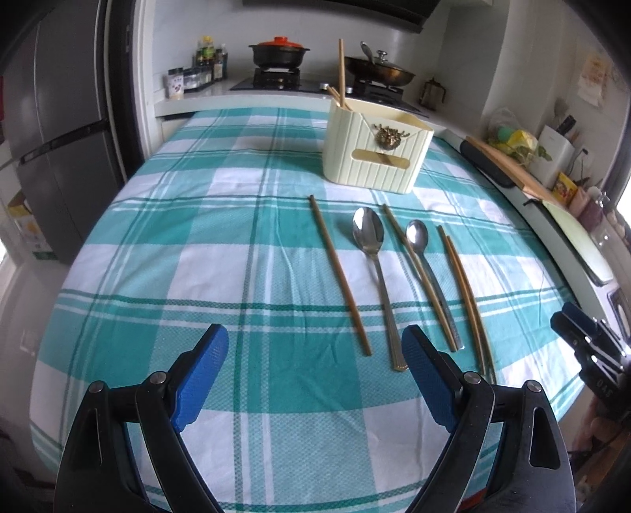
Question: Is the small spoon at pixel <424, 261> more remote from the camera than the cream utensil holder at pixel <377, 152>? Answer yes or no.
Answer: no

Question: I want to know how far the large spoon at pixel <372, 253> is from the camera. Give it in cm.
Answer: 28.1

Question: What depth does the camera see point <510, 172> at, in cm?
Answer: 45.9

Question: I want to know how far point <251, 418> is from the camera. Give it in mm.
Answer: 149

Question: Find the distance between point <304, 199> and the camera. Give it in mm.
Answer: 338

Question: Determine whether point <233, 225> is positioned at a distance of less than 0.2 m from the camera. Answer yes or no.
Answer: no

